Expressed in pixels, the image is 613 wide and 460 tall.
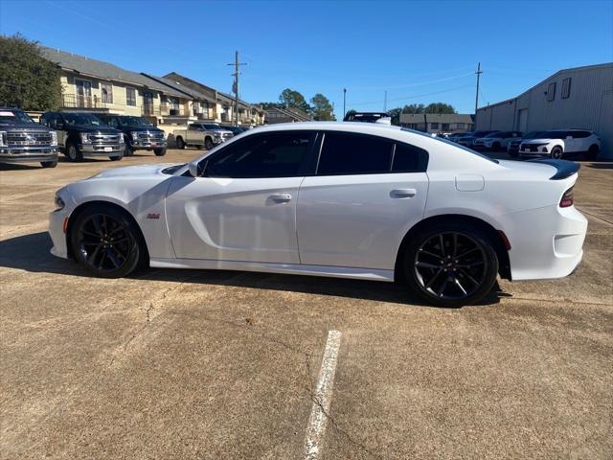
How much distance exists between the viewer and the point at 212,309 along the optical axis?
3.90 metres

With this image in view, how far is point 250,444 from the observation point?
2338 millimetres

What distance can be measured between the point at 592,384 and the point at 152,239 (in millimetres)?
3666

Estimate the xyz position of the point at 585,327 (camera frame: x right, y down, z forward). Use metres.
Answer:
(2.22, 0.77, 3.68)

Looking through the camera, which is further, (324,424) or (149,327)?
(149,327)

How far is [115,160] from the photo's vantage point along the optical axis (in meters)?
20.4

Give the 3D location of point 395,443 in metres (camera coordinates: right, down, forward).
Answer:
(0.45, 1.09, 2.36)

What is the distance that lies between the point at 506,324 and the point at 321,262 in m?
1.59

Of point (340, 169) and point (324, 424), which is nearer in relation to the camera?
point (324, 424)

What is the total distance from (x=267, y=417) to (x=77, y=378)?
1273mm

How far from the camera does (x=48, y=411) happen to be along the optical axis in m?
2.57

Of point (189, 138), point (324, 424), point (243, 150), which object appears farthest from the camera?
point (189, 138)

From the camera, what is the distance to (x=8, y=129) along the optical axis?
47.0ft

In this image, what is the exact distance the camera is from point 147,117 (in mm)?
49375

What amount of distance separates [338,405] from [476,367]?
1.03 meters

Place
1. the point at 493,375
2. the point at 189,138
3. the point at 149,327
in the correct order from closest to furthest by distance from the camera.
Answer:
the point at 493,375, the point at 149,327, the point at 189,138

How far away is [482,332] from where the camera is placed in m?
3.56

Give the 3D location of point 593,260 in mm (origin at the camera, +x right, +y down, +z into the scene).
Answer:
(3418, 359, 5508)

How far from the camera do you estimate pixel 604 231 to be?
7016mm

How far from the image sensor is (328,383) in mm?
2861

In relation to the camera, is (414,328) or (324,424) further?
(414,328)

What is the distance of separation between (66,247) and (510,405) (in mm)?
4165

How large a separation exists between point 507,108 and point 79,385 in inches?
1988
